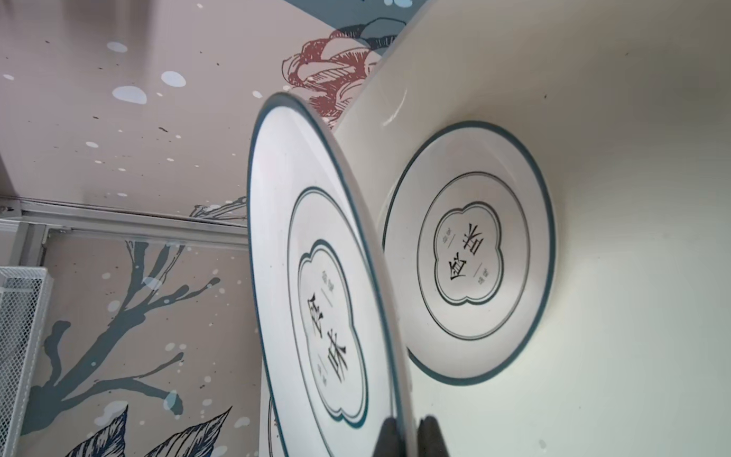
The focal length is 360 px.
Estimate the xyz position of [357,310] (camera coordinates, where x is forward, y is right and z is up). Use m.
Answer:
(0.133, -0.002, -0.028)

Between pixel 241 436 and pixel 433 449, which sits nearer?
pixel 433 449

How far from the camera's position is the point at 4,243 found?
63.8 centimetres

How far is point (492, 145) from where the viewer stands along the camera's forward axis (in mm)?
235

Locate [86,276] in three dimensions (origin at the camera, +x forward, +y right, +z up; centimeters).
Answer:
(68.0, -47.3, -7.7)

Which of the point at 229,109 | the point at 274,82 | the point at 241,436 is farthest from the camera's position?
the point at 241,436

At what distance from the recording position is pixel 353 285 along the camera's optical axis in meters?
0.134

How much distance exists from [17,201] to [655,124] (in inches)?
32.98

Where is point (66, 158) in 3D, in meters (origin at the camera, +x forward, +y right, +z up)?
(0.549, -0.406, 0.090)

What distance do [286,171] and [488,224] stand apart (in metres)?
0.144

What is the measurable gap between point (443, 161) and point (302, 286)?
149mm

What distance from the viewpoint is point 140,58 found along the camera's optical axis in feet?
1.265

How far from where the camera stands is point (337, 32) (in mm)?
347

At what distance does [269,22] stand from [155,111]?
204 mm

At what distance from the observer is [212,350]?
2.421 feet

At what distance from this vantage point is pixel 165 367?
696 millimetres

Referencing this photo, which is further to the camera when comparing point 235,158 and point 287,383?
point 235,158

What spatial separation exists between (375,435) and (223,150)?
48.7cm

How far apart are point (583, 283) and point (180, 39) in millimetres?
397

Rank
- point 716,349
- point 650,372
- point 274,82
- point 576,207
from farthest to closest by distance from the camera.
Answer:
1. point 274,82
2. point 576,207
3. point 650,372
4. point 716,349

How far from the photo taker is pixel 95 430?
2.072 feet

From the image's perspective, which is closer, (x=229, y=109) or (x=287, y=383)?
(x=287, y=383)

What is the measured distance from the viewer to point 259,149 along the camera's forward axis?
0.604ft
